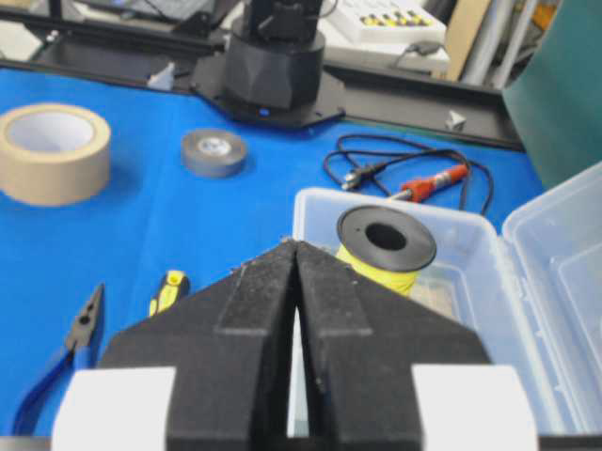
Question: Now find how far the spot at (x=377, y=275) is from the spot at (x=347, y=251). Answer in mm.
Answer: Roughly 28 mm

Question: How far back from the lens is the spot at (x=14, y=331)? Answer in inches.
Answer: Roughly 17.9 in

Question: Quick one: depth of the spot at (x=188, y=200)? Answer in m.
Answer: Roughly 0.613 m

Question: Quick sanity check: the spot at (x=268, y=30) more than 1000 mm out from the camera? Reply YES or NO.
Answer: NO

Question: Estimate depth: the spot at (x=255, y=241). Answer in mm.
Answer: Roughly 580 mm

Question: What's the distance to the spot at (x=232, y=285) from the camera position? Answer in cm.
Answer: Roughly 12.3 cm

